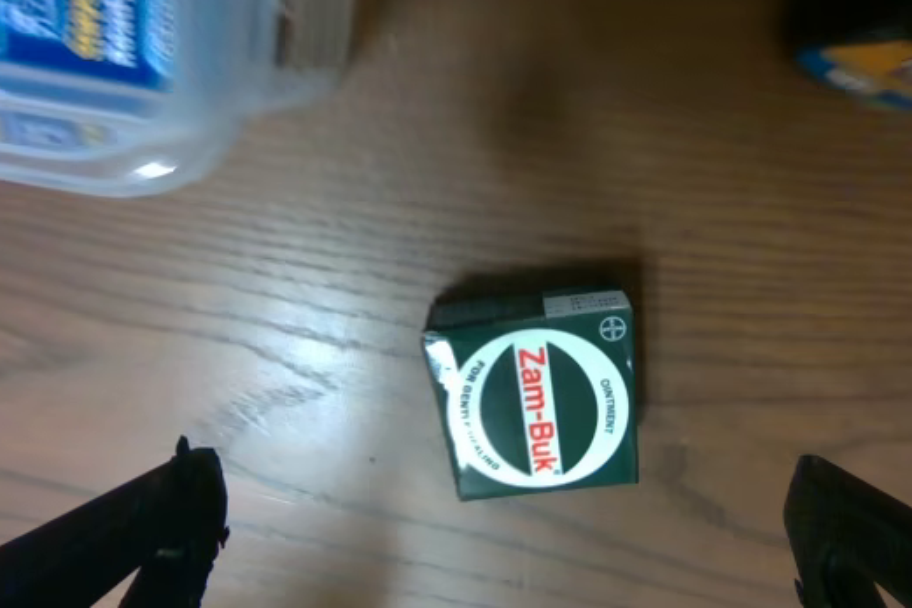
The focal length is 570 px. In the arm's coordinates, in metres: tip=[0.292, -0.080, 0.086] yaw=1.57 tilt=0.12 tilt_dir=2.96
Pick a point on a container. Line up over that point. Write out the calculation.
Container: pixel (114, 70)
Spot straight below the gripper: (499, 329)
Error right in the picture ≈ -0.096 m
Error up in the picture ≈ 0.072 m
Picture right, in the arm's axes = (cos(yaw), sin(yaw)) = (cos(1.57), sin(1.57)) = (0.001, 1.000)
Picture up, in the arm's axes = (-sin(yaw), cos(yaw)) = (-1.000, 0.001)
Move = error right × picture right + error up × picture up = -0.096 × (0.001, 1.000) + 0.072 × (-1.000, 0.001) = (-0.072, -0.096) m
New position = tip + move = (0.292, -0.080) + (-0.072, -0.096) = (0.220, -0.176) m
Length of the move = √((-0.072)² + (-0.096)²) = 0.120 m
Already lined up (within 0.02 m)? 0.120 ≥ 0.02, so no
